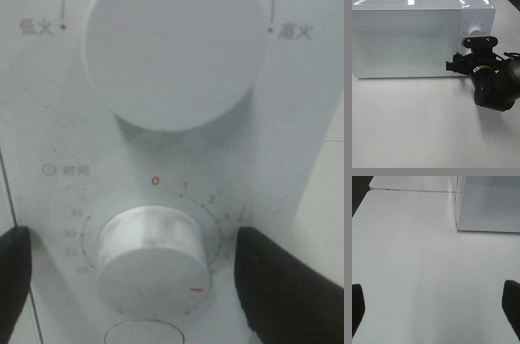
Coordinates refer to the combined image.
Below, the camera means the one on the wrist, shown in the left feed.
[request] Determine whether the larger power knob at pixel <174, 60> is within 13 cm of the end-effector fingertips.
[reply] yes
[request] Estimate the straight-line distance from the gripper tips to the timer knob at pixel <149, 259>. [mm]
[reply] 15 mm
